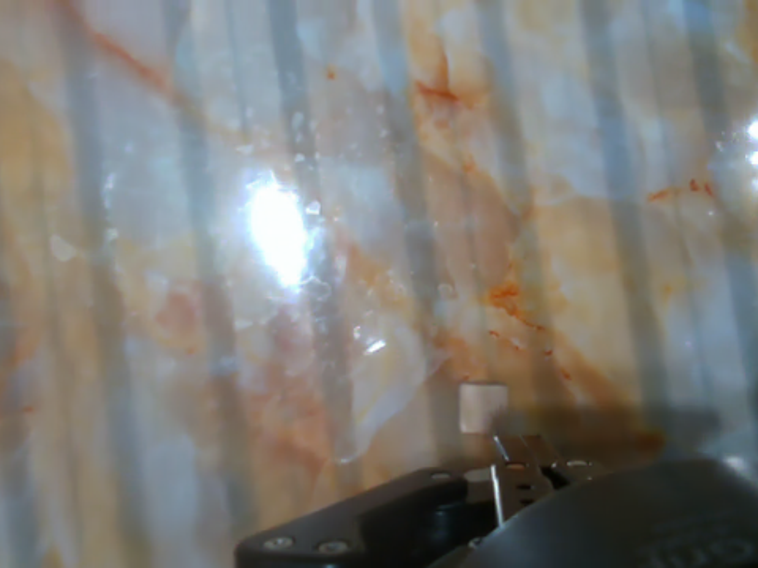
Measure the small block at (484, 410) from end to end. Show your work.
Physical size ~ 2.0 cm
Edge pixels: (484, 384), (484, 433)
Size in the image = 433 - 384 = 49 px
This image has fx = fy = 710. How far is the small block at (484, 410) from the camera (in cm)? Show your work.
Depth = focal length * physical size / size in the image = 710 * 2.0 / 49 = 29.0 cm
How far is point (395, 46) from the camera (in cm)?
31.4
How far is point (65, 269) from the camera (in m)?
0.305
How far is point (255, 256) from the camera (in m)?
0.307
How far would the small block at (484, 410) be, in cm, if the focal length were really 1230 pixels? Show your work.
Depth = focal length * physical size / size in the image = 1230 * 2.0 / 49 = 50.2 cm
